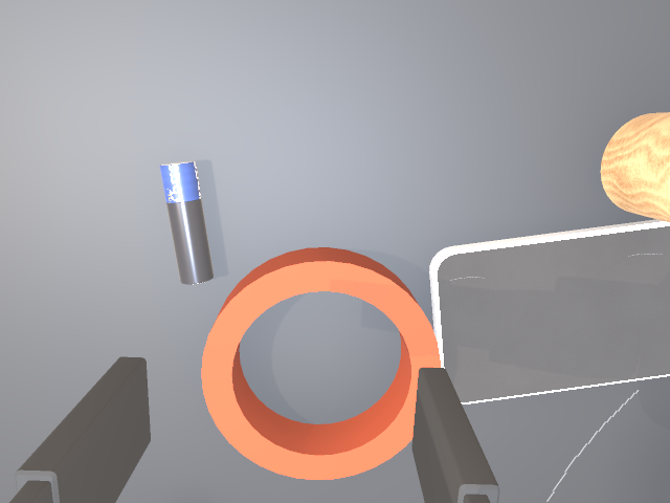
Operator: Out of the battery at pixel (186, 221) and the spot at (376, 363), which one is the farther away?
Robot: The spot at (376, 363)
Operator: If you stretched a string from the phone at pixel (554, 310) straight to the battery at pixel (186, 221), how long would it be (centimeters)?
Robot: Around 16.6 centimeters
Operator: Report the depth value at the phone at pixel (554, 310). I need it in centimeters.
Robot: Around 23.0 centimeters
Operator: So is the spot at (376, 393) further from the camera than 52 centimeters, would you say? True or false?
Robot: False
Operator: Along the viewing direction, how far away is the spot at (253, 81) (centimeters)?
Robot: Around 20.8 centimeters
